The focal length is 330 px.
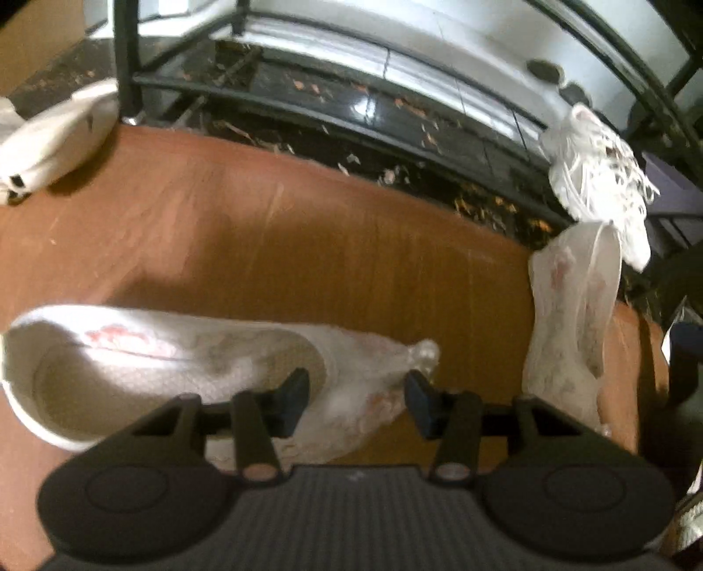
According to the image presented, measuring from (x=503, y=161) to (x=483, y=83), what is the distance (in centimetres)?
36.2

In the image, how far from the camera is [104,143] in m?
0.24

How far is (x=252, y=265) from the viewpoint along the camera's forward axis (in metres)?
0.24

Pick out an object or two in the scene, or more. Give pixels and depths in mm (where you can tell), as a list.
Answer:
- pearl ornament (424, 355)
- shoe rack (351, 126): 268 mm

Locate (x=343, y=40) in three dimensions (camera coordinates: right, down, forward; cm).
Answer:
(-2.1, -50.7, 48.6)

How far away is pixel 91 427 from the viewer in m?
0.15

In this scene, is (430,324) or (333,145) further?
(333,145)

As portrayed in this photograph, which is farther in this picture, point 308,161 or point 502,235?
point 502,235

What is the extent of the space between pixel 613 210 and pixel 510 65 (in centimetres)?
95.1

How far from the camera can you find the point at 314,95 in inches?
14.38

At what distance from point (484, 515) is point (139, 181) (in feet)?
1.08

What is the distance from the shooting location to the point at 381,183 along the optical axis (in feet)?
1.06

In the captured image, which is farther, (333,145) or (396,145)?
(333,145)

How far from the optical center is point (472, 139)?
437 mm

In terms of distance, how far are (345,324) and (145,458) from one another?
195 millimetres

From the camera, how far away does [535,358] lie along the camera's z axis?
27.1 cm

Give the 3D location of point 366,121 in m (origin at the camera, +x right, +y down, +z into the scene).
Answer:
(0.015, -0.227, 0.369)

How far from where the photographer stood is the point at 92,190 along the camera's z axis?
21.7 cm
